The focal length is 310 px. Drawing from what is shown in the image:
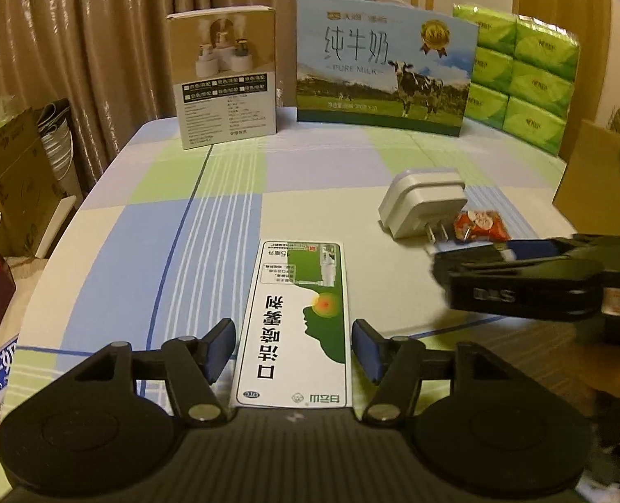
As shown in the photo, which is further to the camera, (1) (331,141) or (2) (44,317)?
(1) (331,141)

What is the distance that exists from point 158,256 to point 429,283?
8.38 inches

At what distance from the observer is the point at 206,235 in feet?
0.809

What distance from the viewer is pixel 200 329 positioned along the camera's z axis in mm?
183

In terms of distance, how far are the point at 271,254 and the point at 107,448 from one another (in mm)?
182

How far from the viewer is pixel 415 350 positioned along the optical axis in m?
0.092

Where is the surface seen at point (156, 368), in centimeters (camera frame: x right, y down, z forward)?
(-4.8, 3.7, 8.4)

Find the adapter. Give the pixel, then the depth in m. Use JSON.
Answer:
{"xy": [424, 203], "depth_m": 0.208}

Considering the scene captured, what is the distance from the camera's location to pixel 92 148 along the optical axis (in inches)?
41.72

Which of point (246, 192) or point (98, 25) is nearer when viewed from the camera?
point (246, 192)

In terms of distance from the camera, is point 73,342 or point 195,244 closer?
point 73,342

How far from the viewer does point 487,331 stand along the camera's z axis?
18.5 centimetres

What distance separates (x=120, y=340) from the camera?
169mm

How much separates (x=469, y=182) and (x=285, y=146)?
23.4 cm

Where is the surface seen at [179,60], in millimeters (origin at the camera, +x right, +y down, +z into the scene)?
(-150, -226, 286)

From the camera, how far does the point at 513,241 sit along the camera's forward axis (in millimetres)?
228

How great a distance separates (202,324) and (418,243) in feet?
0.592

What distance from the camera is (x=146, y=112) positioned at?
1.109 meters
